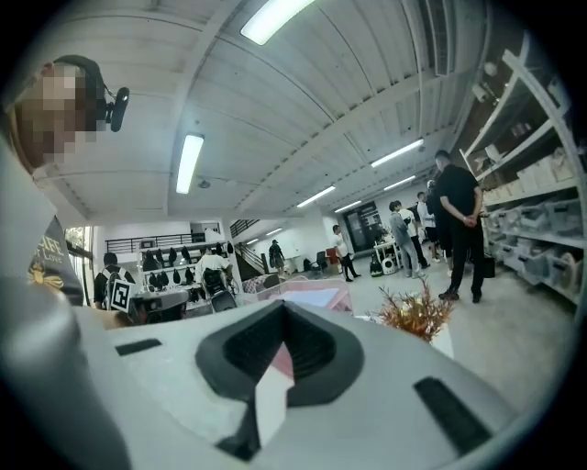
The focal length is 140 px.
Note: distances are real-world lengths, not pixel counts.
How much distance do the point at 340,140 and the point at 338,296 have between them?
2785 millimetres

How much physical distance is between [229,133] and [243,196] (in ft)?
6.423

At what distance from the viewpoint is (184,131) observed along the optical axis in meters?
1.249

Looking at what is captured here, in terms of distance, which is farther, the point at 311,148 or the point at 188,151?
the point at 311,148

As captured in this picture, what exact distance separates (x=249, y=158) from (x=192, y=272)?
2.453 m

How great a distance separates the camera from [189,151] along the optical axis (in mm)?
1218

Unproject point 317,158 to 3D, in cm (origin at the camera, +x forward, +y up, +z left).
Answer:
(264.0, 159.5, -63.1)

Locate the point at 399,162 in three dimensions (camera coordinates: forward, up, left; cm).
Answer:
(327.9, 220.3, -343.5)

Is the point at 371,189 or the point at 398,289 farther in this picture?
the point at 371,189

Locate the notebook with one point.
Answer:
(315, 296)

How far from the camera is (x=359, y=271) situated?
421.5 cm

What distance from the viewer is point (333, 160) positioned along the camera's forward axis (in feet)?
9.176

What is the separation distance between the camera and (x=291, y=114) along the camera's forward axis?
1510mm

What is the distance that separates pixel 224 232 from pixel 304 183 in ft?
8.502

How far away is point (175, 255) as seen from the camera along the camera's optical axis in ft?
7.317

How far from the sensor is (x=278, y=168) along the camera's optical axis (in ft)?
8.726

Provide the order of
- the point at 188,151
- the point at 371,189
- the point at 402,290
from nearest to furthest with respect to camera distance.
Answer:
the point at 188,151
the point at 402,290
the point at 371,189

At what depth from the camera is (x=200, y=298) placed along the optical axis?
7.765 feet
